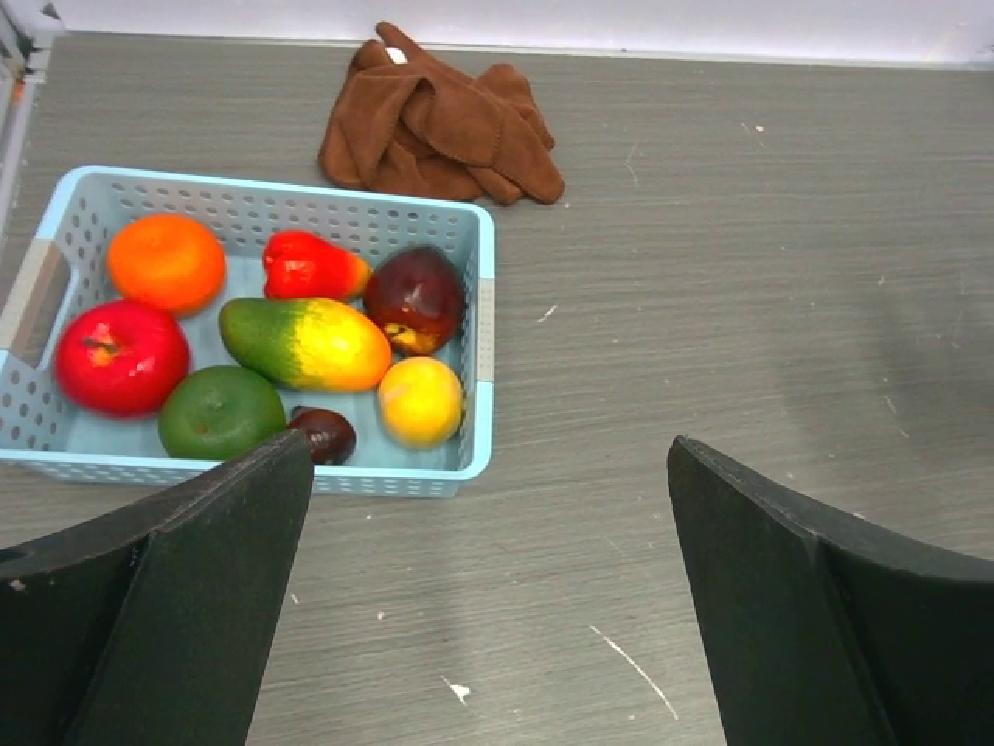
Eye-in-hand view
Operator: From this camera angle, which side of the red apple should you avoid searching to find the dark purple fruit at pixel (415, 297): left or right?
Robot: left
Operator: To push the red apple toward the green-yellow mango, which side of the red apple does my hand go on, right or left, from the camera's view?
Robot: left
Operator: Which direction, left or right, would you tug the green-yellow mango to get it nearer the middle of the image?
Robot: right
